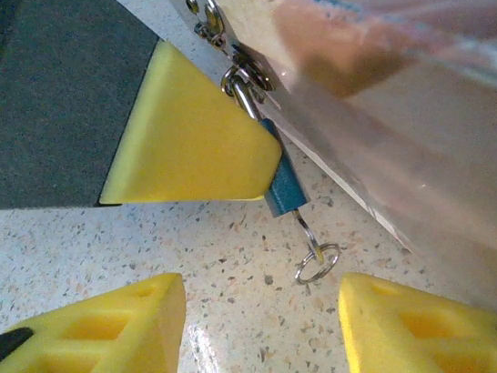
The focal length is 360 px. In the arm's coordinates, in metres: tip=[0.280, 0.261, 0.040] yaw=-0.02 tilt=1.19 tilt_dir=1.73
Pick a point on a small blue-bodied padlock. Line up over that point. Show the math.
Small blue-bodied padlock: at (284, 189)
Where the gripper would land: (303, 322)
Offset right in the image ≈ 0.013 m (measured parallel to the ground, though from here the point appears left of the landing spot)
Offset up in the image ≈ 0.020 m
Image right, in the arm's axes = (cos(yaw), sin(yaw)) = (cos(-0.02), sin(-0.02)) = (1.000, -0.020)
Image up, in the arm's axes = (-sin(yaw), cos(yaw)) = (0.020, 1.000)
Move = offset right * image right + offset up * image up = 0.013 * (1.000, -0.020) + 0.020 * (0.020, 1.000) = (0.013, 0.020) m
New position = tip + move = (0.280, 0.261) + (0.013, 0.020) = (0.293, 0.281) m
Length of the move = sqrt(0.013^2 + 0.020^2) = 0.024 m
Lined up already (within 0.02 m)? 0.024 >= 0.02, so no
